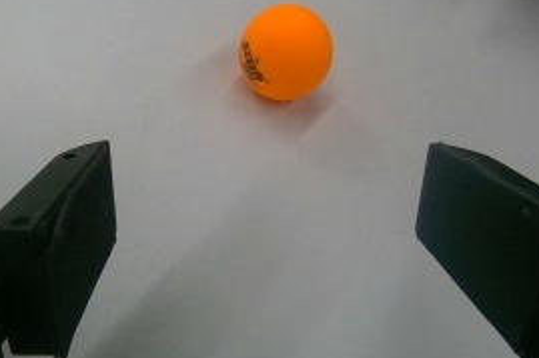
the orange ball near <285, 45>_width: 3.8 cm
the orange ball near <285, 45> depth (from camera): 17.2 cm
